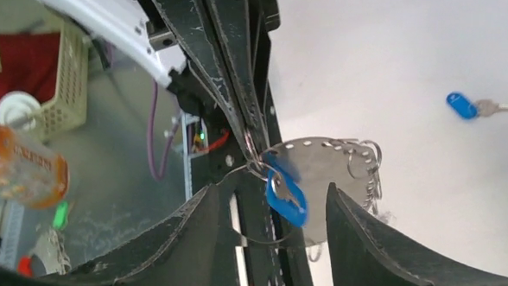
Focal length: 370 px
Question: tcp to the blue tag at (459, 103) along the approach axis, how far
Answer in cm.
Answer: Around 28.1 cm to go.

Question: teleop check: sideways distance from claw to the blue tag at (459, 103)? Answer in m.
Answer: Probably 0.249 m to the right.

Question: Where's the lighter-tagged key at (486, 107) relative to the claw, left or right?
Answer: Easy: right.

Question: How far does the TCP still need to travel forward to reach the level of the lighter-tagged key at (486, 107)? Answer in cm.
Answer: Approximately 27.0 cm.

